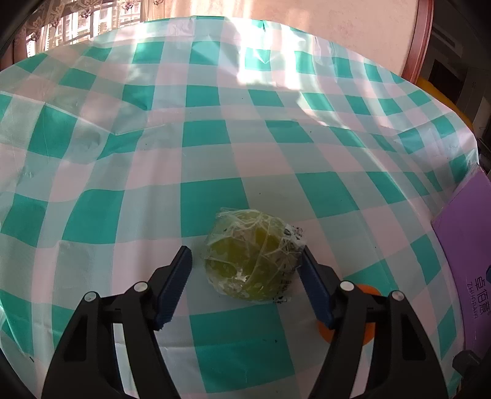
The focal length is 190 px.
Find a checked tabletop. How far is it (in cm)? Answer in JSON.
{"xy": [215, 147], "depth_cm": 20.2}
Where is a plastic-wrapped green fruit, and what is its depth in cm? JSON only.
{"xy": [252, 258], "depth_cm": 9.3}
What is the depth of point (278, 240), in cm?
9.8
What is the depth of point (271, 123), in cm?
25.2
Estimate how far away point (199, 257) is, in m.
0.12
